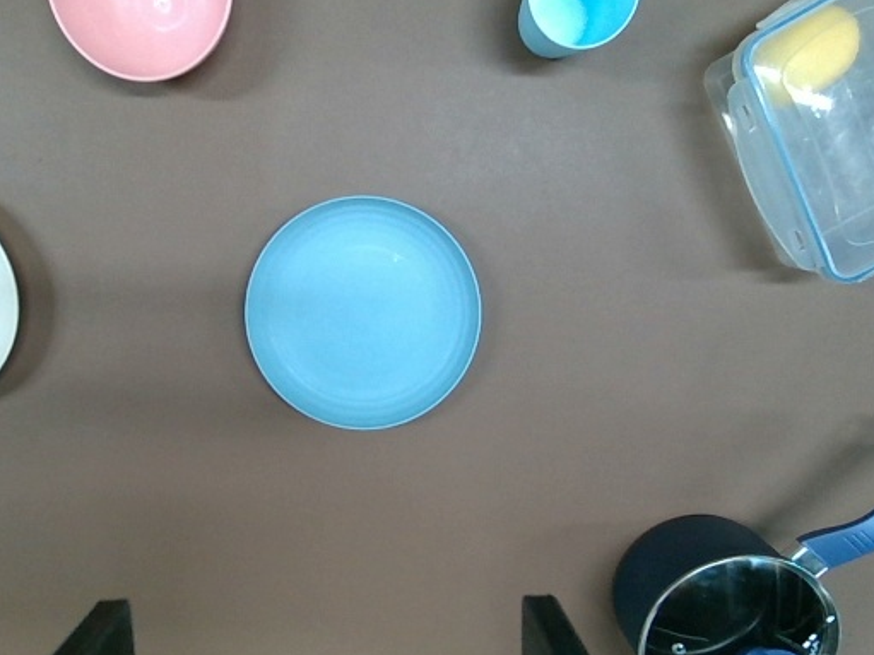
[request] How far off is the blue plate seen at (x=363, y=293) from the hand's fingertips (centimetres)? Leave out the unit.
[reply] 42.0
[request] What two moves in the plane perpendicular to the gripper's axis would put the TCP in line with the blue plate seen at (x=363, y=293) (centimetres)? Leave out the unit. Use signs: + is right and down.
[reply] (0.6, -7.4)
